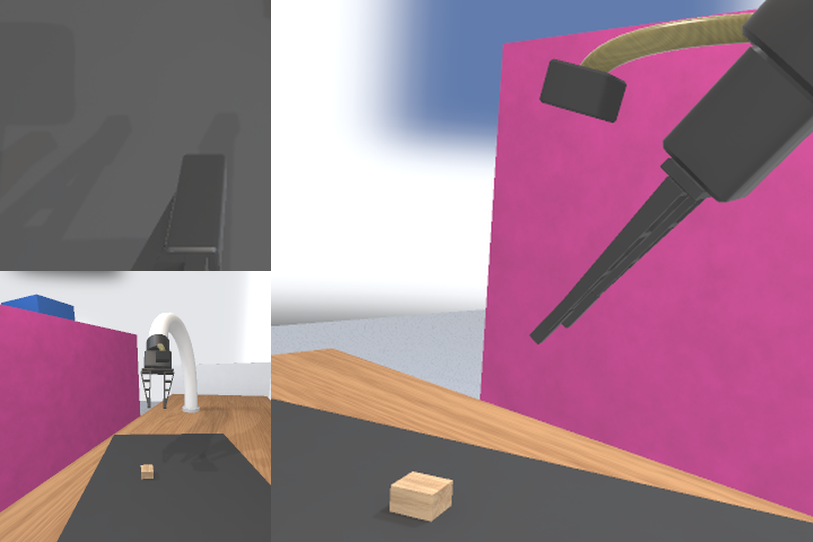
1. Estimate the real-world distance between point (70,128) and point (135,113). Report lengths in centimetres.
2.9
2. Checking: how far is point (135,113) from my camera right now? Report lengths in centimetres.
27.0
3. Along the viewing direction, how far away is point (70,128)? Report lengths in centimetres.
27.3
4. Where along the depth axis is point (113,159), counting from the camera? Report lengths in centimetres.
26.8
